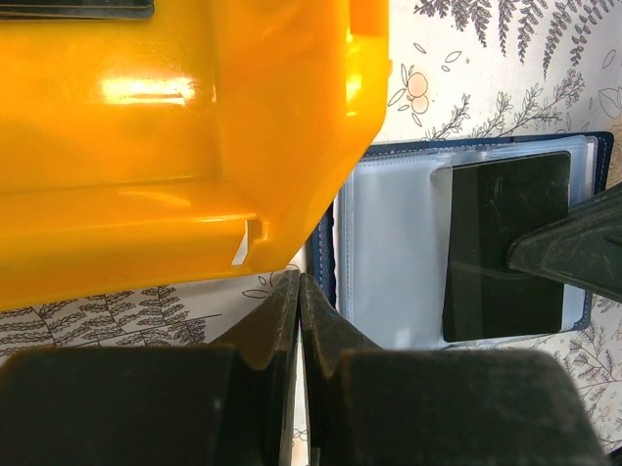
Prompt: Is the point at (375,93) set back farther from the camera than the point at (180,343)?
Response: No.

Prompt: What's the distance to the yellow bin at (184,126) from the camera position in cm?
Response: 12.0

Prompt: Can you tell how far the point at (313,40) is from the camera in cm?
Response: 6.3

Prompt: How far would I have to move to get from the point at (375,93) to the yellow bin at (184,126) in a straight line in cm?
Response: 7.8

